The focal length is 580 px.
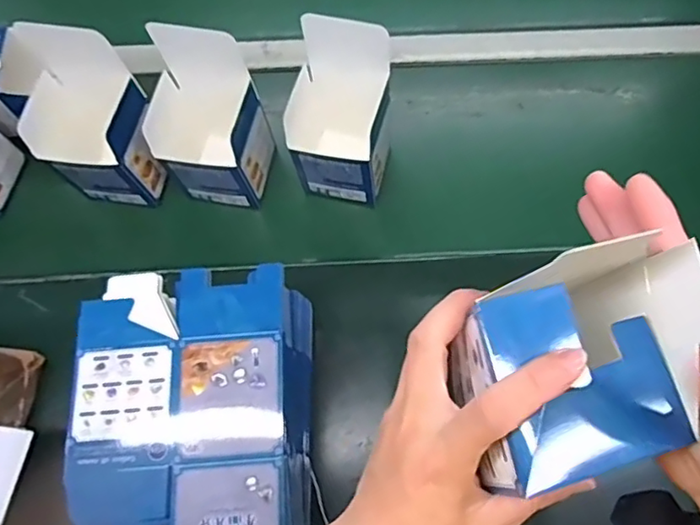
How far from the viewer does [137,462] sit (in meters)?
0.444

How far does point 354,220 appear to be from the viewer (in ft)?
2.187

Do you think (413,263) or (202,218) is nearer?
(413,263)

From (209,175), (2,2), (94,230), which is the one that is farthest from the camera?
(2,2)

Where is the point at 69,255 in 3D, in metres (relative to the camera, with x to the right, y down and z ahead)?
(-0.294, -0.009, 0.661)

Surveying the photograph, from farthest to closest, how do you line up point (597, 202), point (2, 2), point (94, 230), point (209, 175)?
1. point (2, 2)
2. point (94, 230)
3. point (209, 175)
4. point (597, 202)

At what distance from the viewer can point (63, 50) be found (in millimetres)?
552

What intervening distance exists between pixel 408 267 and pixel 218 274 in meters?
0.198

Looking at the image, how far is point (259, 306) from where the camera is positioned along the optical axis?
0.467m

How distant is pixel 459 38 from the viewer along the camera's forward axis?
70.4 cm

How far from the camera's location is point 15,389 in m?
0.567

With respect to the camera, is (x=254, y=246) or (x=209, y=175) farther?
(x=254, y=246)

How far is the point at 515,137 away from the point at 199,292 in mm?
421

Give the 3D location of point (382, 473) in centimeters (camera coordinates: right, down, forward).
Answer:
(1.6, 9.5, 26.3)

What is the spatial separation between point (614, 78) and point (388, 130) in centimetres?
27.7

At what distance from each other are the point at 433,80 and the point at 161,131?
1.018ft

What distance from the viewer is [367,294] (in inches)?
23.66

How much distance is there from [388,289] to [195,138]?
272 mm

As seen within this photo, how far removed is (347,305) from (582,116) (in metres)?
0.368

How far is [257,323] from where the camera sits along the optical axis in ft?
1.519

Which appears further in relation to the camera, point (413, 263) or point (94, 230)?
point (94, 230)

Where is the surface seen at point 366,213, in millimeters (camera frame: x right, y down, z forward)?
(22, -57, 669)

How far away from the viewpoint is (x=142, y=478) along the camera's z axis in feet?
1.437
